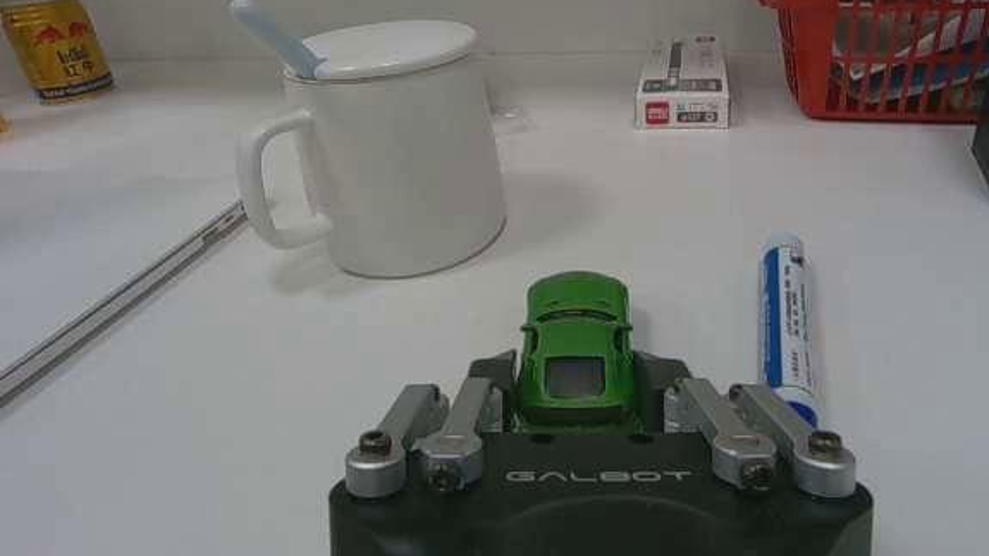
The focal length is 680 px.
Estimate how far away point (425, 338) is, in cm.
26.1
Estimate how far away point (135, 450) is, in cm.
22.2
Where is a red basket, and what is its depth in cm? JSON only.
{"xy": [914, 2], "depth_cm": 35.5}
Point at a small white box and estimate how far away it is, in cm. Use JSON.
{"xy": [685, 88], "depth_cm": 42.3}
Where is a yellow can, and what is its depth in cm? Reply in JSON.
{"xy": [54, 45], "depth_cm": 58.0}
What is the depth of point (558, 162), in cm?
39.6
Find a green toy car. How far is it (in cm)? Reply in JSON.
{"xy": [577, 348], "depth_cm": 18.7}
